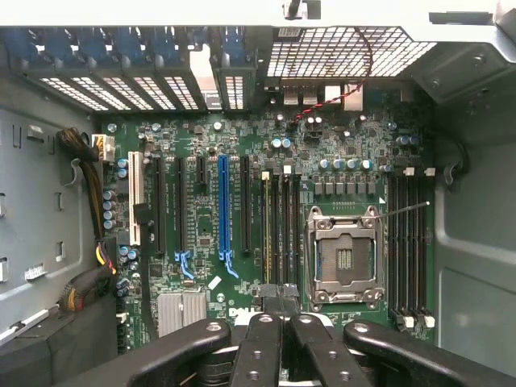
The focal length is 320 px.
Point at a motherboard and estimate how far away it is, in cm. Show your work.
Position in the image: (243, 235)
Endpoints: (104, 225), (431, 213)
Size in the image = sqrt((431 - 104)**2 + (225 - 213)**2) = 327 px
Physical size ~ 31.6 cm
Depth = focal length * physical size / size in the image = 320 * 31.6 / 327 = 30.9 cm
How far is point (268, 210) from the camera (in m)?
0.305
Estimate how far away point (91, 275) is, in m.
0.240
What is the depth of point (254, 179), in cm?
30.6
